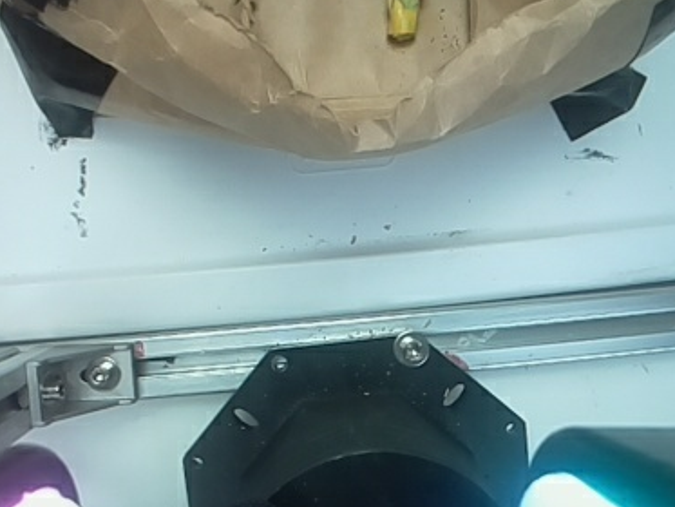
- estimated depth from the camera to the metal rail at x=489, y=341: 28.6 cm
